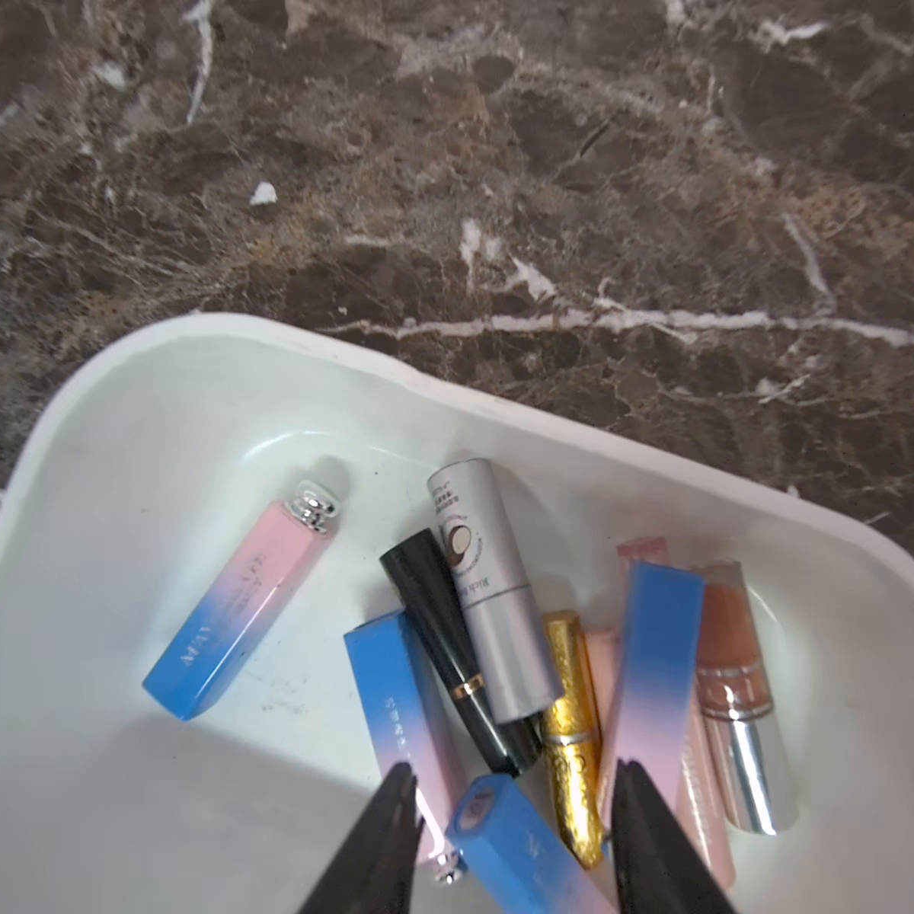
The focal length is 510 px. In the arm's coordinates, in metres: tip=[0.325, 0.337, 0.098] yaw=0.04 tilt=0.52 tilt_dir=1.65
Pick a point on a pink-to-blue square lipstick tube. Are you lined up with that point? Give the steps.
Pink-to-blue square lipstick tube: pixel (404, 718)
Going straight down, the gripper lands at: (520, 655)
Gap right in the image ≈ -0.037 m
Gap up in the image ≈ -0.023 m
Image right, in the arm's axes = (cos(yaw), sin(yaw)) = (cos(0.04), sin(0.04)) = (0.999, 0.040)
Image up, in the arm's axes = (-sin(yaw), cos(yaw)) = (-0.040, 0.999)
Move = gap right × image right + gap up × image up = -0.037 × (0.999, 0.040) + (-0.023) × (-0.040, 0.999) = (-0.036, -0.024) m
Target = tip + move = (0.325, 0.337) + (-0.036, -0.024) = (0.289, 0.313) m
Length of the move = √((-0.036)² + (-0.024)²) = 0.043 m
Lined up (within 0.02 m)? 0.043 ≥ 0.02, so no
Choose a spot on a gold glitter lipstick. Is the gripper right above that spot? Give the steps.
Gold glitter lipstick: pixel (572, 721)
Going straight down, the gripper lands at: (520, 655)
Gap right in the image ≈ 0.016 m
Gap up in the image ≈ -0.024 m
Image right, in the arm's axes = (cos(yaw), sin(yaw)) = (cos(0.04), sin(0.04)) = (0.999, 0.040)
Image up, in the arm's axes = (-sin(yaw), cos(yaw)) = (-0.040, 0.999)
Move = gap right × image right + gap up × image up = 0.016 × (0.999, 0.040) + (-0.024) × (-0.040, 0.999) = (0.017, -0.023) m
Target = tip + move = (0.325, 0.337) + (0.017, -0.023) = (0.342, 0.314) m
Length of the move = √(0.017² + (-0.023)²) = 0.029 m
Lined up (within 0.02 m)? 0.029 ≥ 0.02, so no
